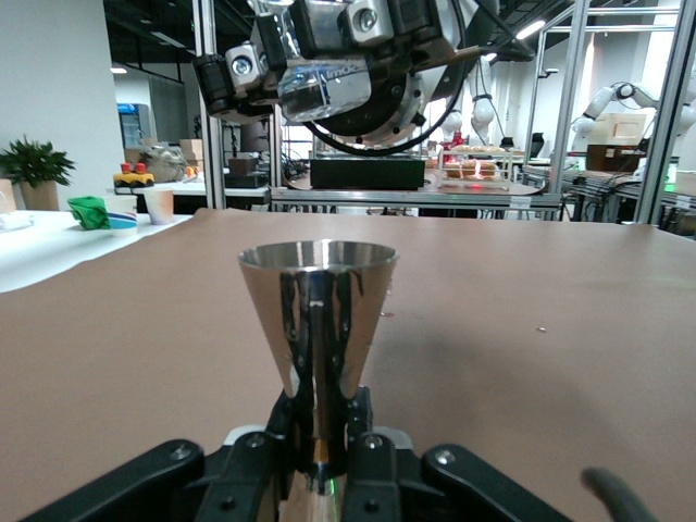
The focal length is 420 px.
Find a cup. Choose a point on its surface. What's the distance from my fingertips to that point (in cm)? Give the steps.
Where the fingertips would meet: at (324, 425), depth: about 16.4 cm
Cup: at (122, 207), depth: about 91.5 cm
Forward = object depth - fingertip depth = 91.5 - 16.4 = 75.1 cm
Right of the fingertips: about -49.0 cm
Down from the fingertips: about -19.0 cm
Distance = sqrt(forward^2 + right^2 + down^2) = sqrt(75.1^2 + (-49.0)^2 + (-19.0)^2) = 91.7 cm
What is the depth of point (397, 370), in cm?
38.4
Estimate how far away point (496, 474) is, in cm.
10.4
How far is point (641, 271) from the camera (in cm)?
69.2
